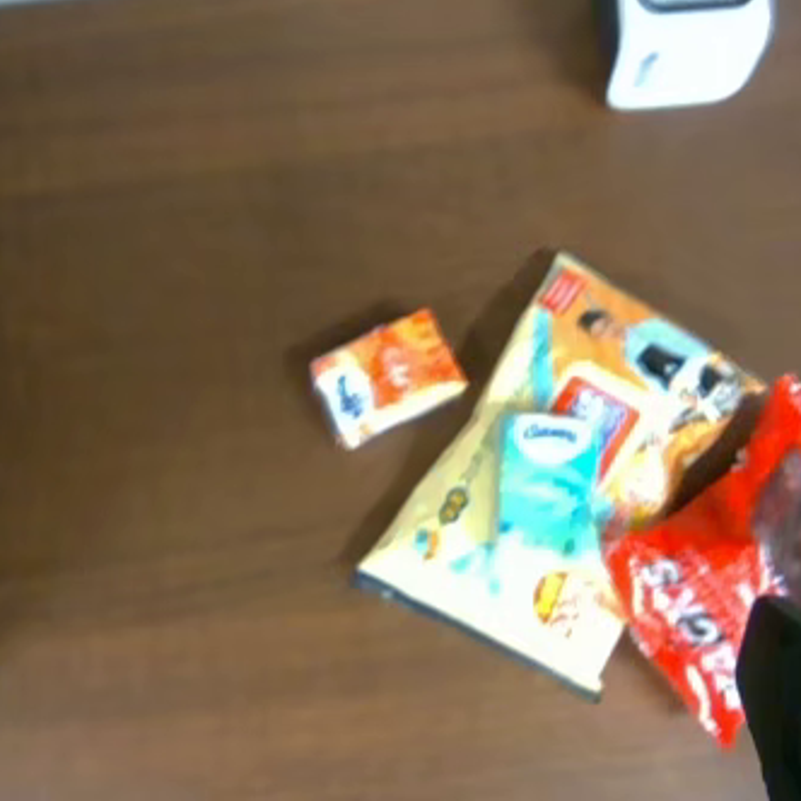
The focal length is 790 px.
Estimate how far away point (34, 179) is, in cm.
50.7
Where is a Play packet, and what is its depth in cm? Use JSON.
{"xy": [604, 365], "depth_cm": 42.9}
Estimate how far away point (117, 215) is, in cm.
49.9
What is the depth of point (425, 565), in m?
0.408
